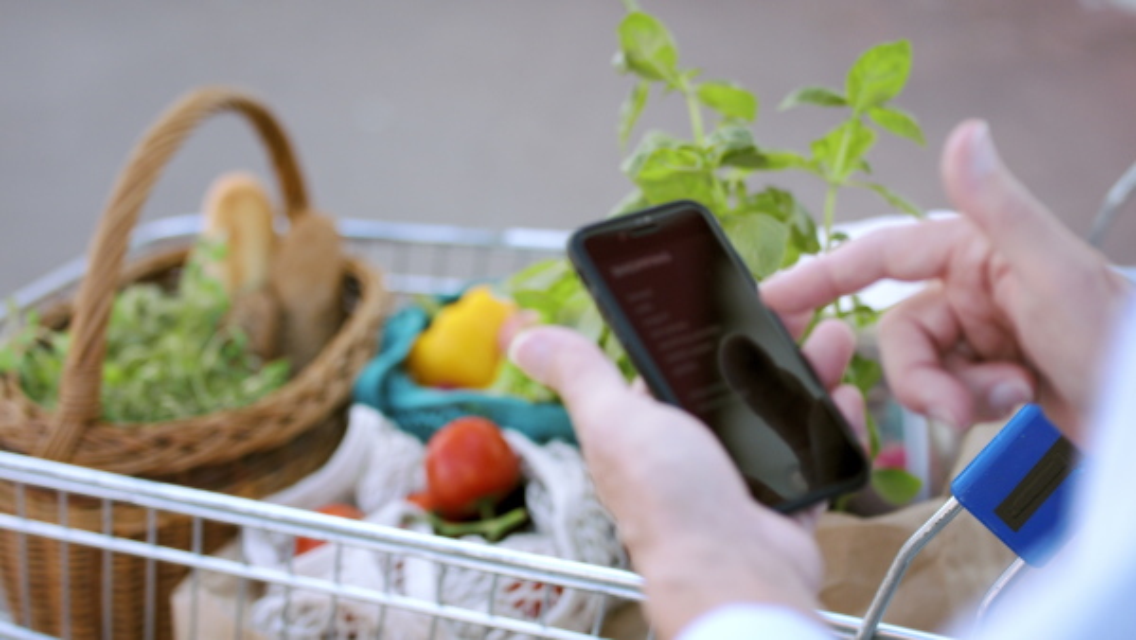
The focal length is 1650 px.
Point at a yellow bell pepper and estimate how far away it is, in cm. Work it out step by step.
Pixel: (461, 341)
Endpoints: (425, 385), (500, 300)
Apparent span = sqrt((500 - 425)^2 + (385 - 300)^2) = 113 px
Real span ≈ 8.8 cm
Depth = focal length * real span / apparent span = 1650 * 8.8 / 113 = 128.5 cm
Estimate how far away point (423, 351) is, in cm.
126.5
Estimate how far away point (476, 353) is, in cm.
126.6
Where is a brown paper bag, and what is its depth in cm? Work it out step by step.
Pixel: (930, 568)
Endpoints: (822, 586), (993, 534)
Apparent span = sqrt((993 - 822)^2 + (586 - 534)^2) = 179 px
Real span ≈ 10.2 cm
Depth = focal length * real span / apparent span = 1650 * 10.2 / 179 = 94.0 cm
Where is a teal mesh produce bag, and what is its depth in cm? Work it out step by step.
Pixel: (443, 402)
Endpoints: (366, 366), (574, 440)
Apparent span = sqrt((574 - 366)^2 + (440 - 366)^2) = 221 px
Real span ≈ 16.1 cm
Depth = focal length * real span / apparent span = 1650 * 16.1 / 221 = 120.2 cm
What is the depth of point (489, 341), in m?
1.273
